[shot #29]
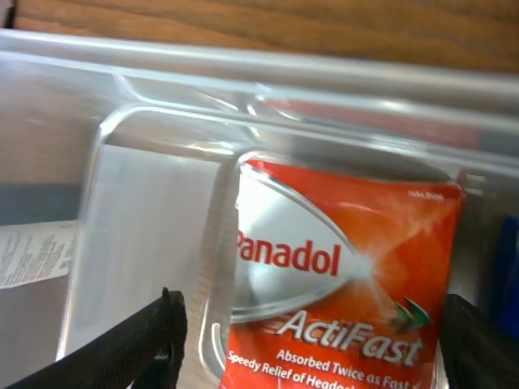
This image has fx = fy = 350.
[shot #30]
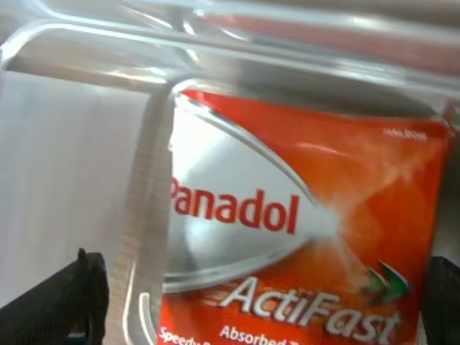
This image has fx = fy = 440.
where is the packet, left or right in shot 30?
Right.

